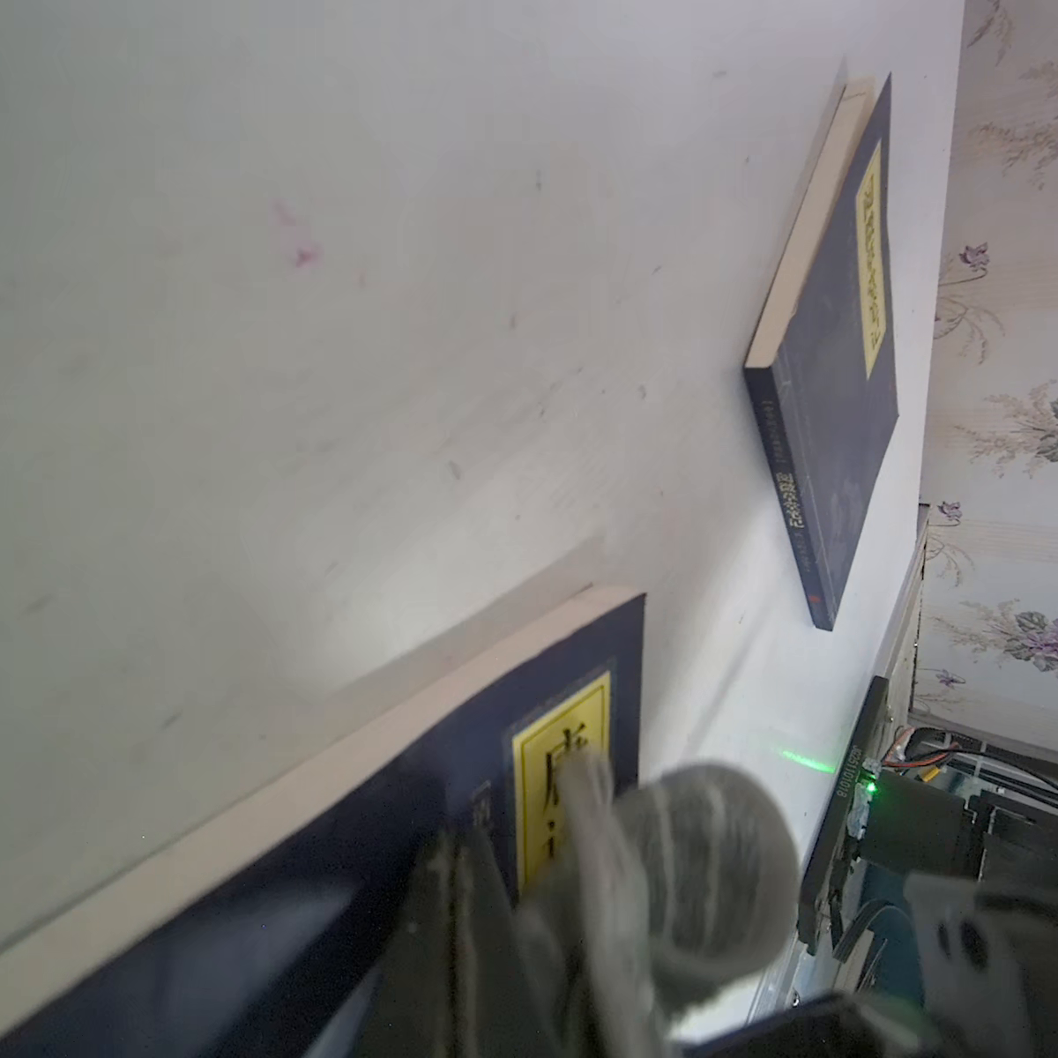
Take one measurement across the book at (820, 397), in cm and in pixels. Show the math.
Physical size: about 19.4 cm
Endpoints: (815, 163), (826, 630)
Size in the image = sqrt((826 - 815)^2 + (630 - 163)^2) = 467 px
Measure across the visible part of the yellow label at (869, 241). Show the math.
Physical size: about 8.3 cm
Endpoints: (867, 165), (874, 363)
Size in the image = sqrt((874 - 867)^2 + (363 - 165)^2) = 198 px
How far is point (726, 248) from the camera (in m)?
0.16
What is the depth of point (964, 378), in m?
0.56
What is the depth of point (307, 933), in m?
0.08
